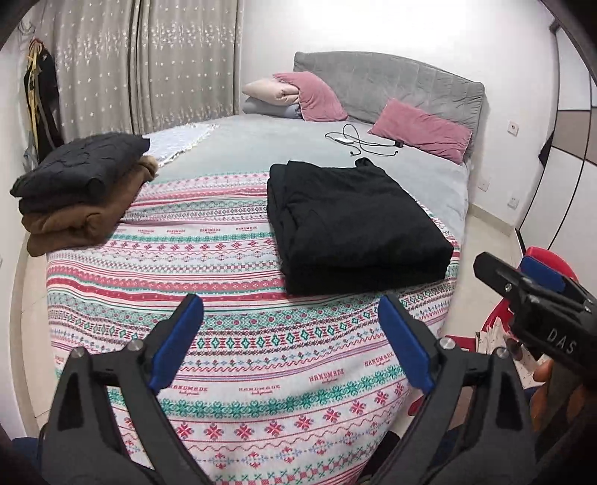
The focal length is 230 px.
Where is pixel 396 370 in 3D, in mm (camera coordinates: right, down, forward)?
(111, 138, 194)

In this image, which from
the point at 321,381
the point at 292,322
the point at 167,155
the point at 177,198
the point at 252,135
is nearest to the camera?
the point at 321,381

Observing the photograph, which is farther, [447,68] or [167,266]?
[447,68]

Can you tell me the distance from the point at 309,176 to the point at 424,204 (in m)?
0.389

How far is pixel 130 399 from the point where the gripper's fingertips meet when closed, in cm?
9.9

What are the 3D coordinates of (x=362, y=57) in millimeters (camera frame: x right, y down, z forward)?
(568, -1422, 1351)

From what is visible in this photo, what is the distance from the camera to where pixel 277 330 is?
24.1cm

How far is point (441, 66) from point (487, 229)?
1227mm

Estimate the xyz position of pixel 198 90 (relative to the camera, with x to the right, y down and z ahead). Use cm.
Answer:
(-92.6, -148.7, 187.2)

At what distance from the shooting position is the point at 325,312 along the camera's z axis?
264 millimetres

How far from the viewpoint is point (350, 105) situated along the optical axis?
157.2 cm

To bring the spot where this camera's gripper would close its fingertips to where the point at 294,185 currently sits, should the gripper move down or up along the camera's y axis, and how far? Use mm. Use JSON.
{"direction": "up", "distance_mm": 122}

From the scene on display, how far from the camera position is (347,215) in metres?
0.309

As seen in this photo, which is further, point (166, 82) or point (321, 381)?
point (166, 82)

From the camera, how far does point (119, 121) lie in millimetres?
1410

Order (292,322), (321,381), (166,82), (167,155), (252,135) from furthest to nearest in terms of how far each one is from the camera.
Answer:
1. (166,82)
2. (252,135)
3. (167,155)
4. (292,322)
5. (321,381)

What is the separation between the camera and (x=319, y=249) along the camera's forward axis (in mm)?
264

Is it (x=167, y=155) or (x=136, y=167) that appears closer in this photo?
(x=136, y=167)

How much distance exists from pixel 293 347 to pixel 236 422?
0.101 metres

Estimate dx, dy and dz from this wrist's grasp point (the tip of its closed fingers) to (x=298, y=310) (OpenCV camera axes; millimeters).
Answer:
(10, 51, 135)

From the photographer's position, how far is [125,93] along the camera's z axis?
131.7 centimetres

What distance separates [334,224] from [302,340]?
14.8 centimetres

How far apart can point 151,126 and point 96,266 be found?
2006 mm

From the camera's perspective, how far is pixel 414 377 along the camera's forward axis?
7.6 centimetres

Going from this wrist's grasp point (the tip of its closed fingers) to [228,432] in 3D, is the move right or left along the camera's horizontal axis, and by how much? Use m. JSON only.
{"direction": "left", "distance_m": 0.051}

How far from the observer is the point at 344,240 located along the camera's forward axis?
27.2 centimetres

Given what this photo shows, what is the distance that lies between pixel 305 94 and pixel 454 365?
1753 millimetres
